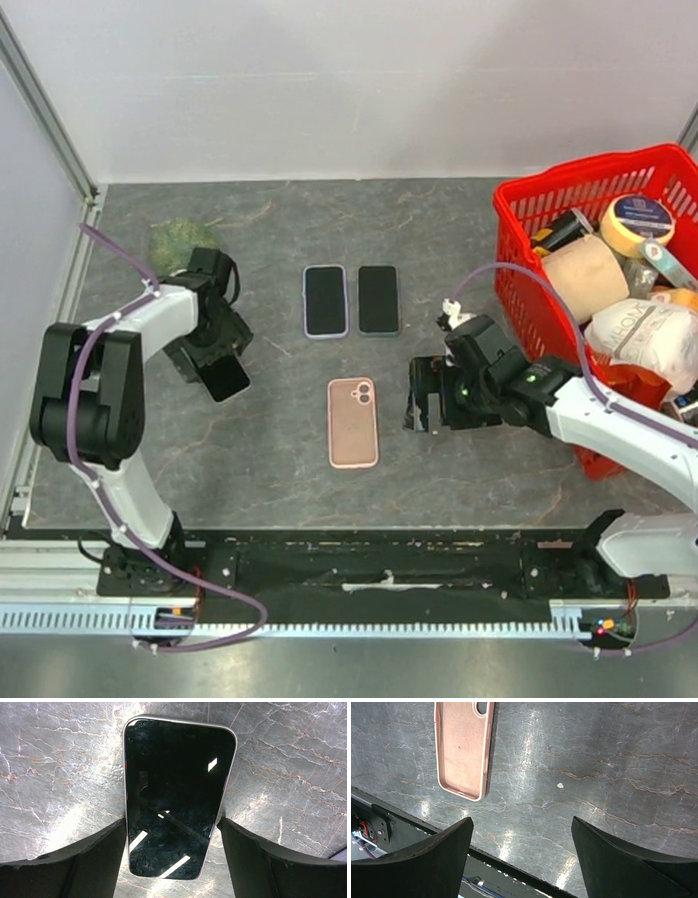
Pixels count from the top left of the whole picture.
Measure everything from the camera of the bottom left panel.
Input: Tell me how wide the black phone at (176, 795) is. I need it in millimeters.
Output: Approx. 74 millimeters
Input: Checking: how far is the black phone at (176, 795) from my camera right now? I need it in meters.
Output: Approx. 0.132 meters
